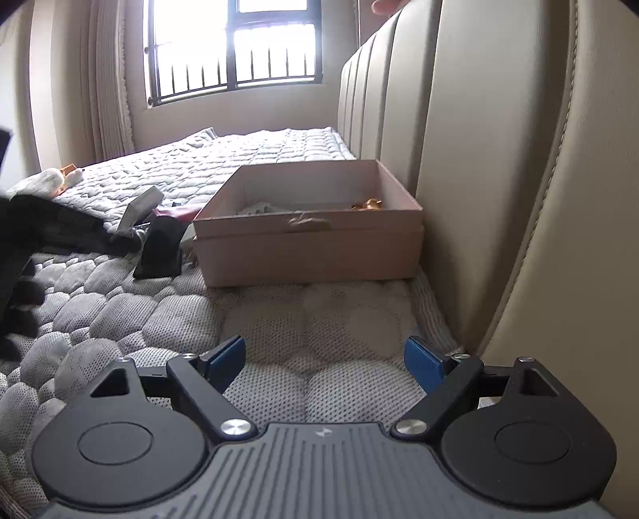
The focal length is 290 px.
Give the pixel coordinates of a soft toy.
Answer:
(43, 182)

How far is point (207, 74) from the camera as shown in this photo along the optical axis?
179.8cm

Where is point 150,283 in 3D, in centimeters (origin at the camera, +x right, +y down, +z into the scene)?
(-18.5, 1.5, 27.7)

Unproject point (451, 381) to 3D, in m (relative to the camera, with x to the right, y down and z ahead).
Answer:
(0.036, 0.032, 0.075)

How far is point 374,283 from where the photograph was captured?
0.272 meters

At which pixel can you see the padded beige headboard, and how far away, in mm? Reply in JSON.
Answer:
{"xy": [499, 159], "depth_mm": 148}

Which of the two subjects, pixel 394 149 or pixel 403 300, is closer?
pixel 403 300

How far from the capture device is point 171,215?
344 millimetres

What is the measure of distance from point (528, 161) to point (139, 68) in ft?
8.759

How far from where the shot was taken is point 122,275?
29.3 cm

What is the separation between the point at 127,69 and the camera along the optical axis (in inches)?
62.79

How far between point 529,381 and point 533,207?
97 mm

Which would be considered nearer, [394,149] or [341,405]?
[341,405]

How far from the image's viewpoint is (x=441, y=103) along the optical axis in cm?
22.6

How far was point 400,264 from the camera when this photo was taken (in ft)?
0.868

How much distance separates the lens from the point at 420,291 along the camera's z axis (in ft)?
0.851

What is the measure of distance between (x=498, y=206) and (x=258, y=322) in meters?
0.193

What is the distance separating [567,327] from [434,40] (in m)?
0.288

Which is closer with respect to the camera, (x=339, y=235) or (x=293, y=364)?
(x=293, y=364)
